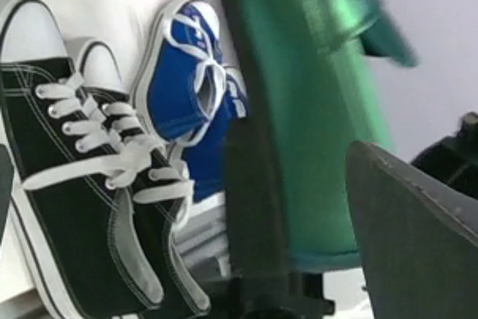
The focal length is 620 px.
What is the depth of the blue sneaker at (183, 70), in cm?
67.8
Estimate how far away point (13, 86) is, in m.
0.43
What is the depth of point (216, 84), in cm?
67.0
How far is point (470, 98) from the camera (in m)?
0.79
